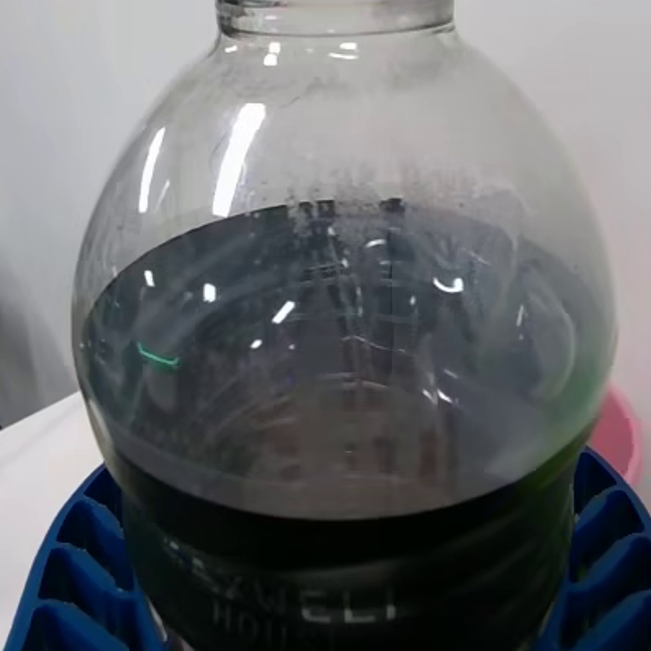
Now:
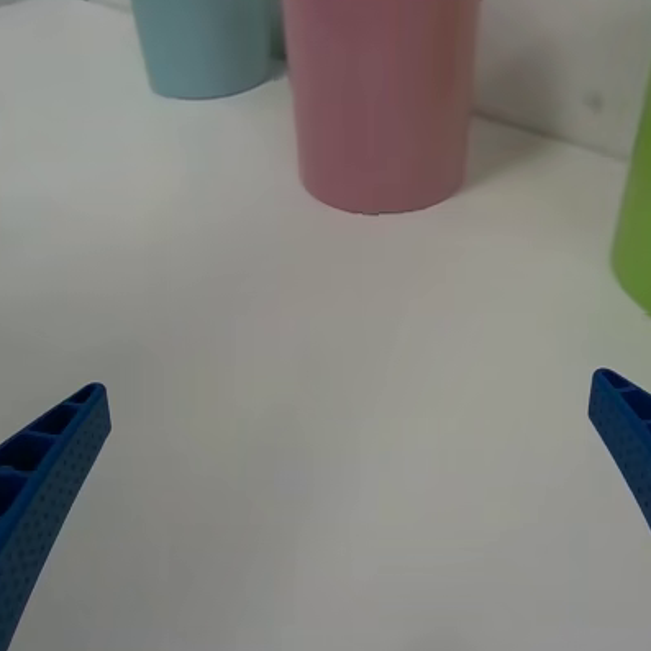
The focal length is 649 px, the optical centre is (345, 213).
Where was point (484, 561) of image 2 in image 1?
out of view
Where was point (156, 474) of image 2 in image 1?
out of view
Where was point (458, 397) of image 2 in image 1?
out of view
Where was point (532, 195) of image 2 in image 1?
out of view
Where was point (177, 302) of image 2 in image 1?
out of view
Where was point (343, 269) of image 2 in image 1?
out of view
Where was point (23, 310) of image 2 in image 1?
out of view
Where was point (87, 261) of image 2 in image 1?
out of view
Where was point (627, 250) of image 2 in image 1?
out of view
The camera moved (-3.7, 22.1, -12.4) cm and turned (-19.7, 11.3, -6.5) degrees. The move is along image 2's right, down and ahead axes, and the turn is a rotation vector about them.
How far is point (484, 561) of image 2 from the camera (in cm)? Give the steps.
Same point in image 1: out of view, so can't triangulate
Depth by eye ≈ 29.7 cm
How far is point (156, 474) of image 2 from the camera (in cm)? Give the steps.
Same point in image 1: out of view, so can't triangulate
Depth by eye ≈ 33.9 cm
